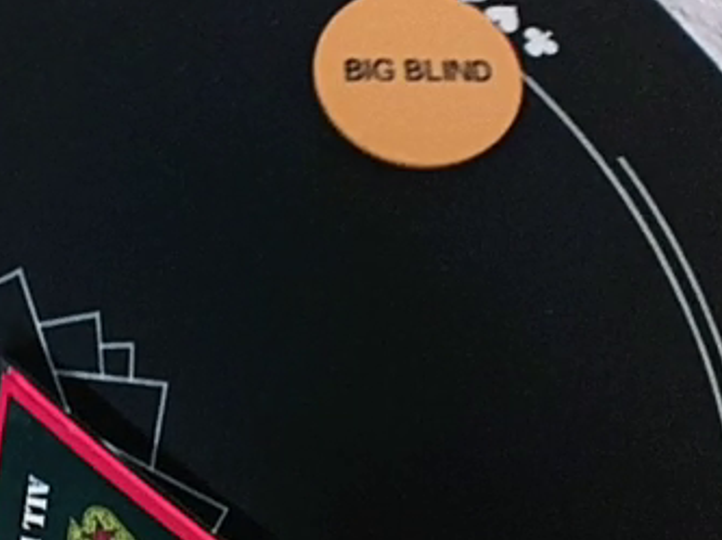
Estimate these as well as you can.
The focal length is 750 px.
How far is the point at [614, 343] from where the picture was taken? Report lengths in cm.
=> 16.0
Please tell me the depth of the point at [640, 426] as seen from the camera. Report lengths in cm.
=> 15.6
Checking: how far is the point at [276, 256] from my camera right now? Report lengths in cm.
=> 15.9
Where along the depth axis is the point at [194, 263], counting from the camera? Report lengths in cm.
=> 15.7
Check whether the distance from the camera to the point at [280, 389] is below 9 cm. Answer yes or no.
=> no
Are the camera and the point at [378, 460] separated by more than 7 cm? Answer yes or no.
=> yes
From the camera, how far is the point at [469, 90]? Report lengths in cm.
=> 17.1
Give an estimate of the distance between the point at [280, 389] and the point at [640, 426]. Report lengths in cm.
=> 7.9
